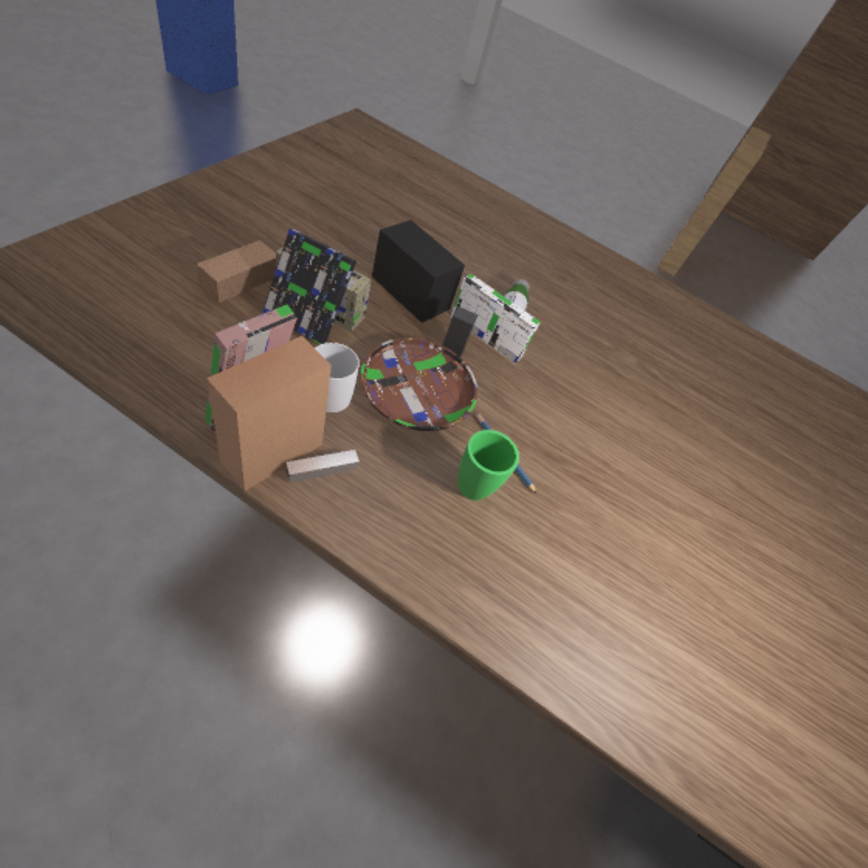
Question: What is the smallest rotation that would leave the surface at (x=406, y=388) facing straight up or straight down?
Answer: 0 deg

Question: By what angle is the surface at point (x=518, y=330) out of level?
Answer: 90 deg

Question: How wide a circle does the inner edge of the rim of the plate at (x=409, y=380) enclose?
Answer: 0.160 meters

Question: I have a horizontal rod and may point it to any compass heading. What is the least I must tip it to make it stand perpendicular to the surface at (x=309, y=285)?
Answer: 31 deg

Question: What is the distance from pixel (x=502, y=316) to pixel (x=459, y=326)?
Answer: 0.084 meters

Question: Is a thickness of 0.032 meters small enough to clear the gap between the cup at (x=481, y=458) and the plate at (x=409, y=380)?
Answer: yep

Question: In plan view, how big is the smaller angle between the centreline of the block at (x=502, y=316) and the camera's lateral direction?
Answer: 38 deg

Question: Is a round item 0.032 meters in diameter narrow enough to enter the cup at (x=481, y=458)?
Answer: yep

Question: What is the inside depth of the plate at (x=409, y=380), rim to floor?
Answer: 0.019 meters

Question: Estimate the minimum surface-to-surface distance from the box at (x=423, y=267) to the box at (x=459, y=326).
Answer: 0.054 meters

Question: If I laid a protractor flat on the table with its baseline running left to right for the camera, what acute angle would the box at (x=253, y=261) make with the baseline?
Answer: 49 deg

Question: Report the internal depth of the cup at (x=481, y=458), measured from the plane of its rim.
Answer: 0.076 meters

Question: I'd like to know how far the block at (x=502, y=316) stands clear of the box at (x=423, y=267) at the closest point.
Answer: 0.011 meters

